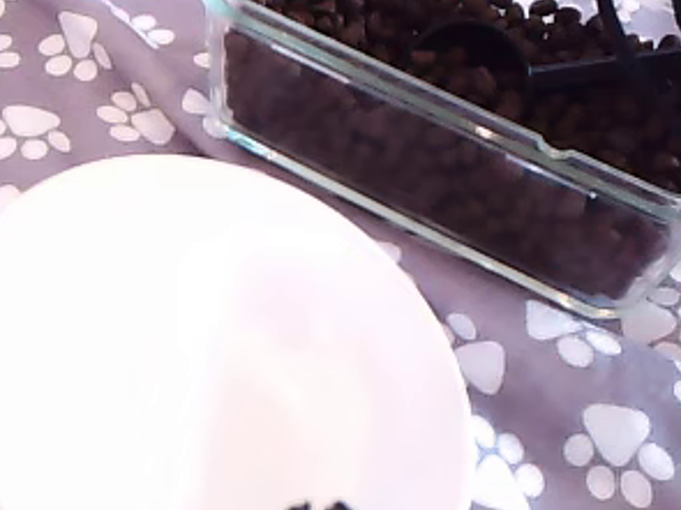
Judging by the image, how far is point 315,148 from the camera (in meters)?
0.368

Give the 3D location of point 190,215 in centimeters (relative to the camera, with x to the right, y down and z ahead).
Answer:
(-3.9, -1.0, 27.3)

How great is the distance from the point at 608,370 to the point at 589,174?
62 mm

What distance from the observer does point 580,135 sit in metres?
0.352

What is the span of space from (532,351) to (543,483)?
0.140ft

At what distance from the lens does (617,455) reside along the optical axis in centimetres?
32.1

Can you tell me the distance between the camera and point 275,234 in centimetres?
28.3

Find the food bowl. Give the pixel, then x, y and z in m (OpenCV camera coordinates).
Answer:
(199, 370), at (-0.038, 0.031, 0.275)

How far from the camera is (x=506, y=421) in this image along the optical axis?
0.328m

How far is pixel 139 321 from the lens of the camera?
26.5 centimetres

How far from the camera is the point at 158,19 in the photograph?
43.7 cm

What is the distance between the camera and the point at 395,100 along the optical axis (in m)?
0.325

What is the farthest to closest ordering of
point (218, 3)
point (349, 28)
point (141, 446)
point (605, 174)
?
point (349, 28)
point (218, 3)
point (605, 174)
point (141, 446)

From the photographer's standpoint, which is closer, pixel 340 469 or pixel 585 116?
pixel 340 469

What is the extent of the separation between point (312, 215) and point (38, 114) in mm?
155

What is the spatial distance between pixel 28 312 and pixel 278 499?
7.8 cm

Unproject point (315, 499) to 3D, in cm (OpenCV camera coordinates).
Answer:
(-0.6, 6.1, 25.9)

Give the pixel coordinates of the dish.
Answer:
(474,185)

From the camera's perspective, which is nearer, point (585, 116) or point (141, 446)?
point (141, 446)
